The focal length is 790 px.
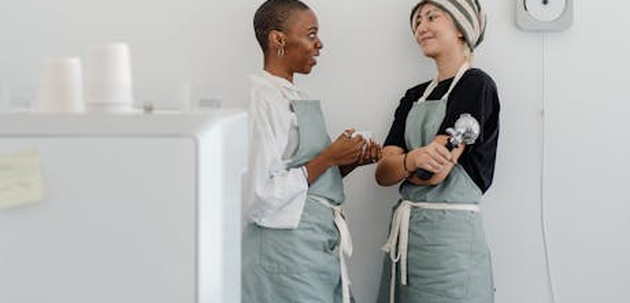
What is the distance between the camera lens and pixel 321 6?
107 inches

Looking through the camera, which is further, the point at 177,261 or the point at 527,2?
the point at 527,2

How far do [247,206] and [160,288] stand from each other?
1.36 meters

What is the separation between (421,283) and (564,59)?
3.08 feet

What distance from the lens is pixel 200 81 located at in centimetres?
276

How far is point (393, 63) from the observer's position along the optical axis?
8.96 ft

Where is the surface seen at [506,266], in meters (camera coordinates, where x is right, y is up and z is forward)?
(0.66, -0.40, 2.76)

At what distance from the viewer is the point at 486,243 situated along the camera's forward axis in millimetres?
2635

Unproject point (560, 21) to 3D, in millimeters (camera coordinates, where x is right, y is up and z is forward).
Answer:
(833, 441, 2654)

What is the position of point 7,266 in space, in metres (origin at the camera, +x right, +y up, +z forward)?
(-0.39, -0.15, 1.01)

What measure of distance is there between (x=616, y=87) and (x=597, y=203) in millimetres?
407

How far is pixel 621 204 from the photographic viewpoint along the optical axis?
2737mm

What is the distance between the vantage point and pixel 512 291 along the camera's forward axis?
2765 millimetres

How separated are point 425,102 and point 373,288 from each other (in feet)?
2.29

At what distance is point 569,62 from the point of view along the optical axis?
271cm

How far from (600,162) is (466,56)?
0.64 metres

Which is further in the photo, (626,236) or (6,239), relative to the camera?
(626,236)

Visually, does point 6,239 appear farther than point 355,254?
No

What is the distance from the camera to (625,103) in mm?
2714

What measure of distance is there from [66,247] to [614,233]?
2.21 m

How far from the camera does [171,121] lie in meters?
1.00
